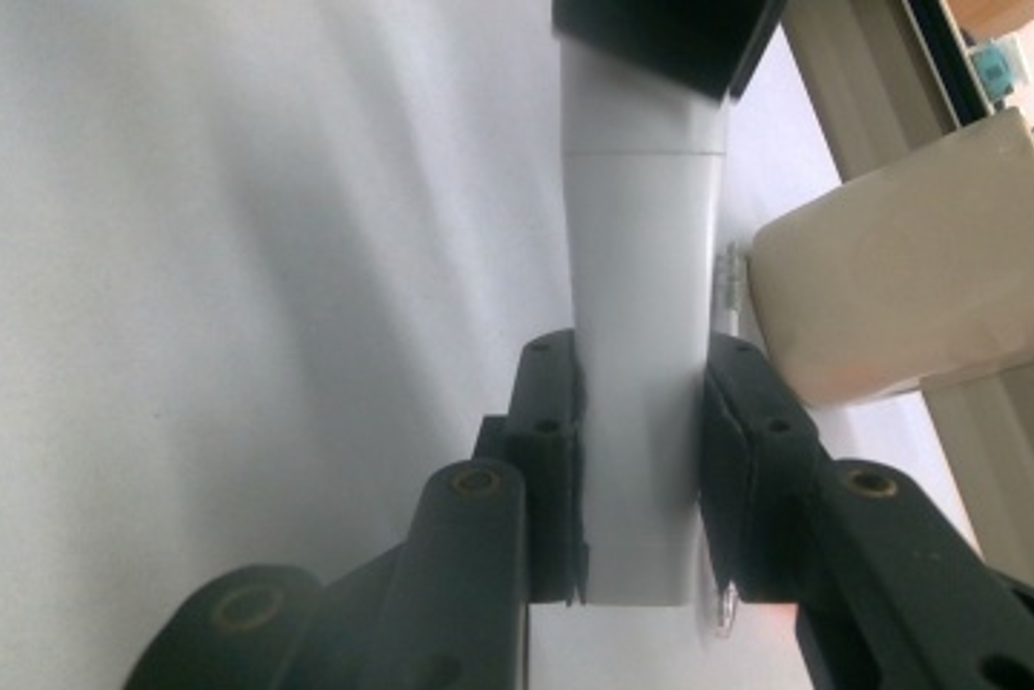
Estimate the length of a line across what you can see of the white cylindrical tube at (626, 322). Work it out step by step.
Physical size ≈ 1.8 cm
Edges: (575, 322), (708, 322)
Size in the image = 708 - 575 = 133 px
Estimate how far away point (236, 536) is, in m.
0.097
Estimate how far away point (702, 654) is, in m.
0.167
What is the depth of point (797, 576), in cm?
7.6
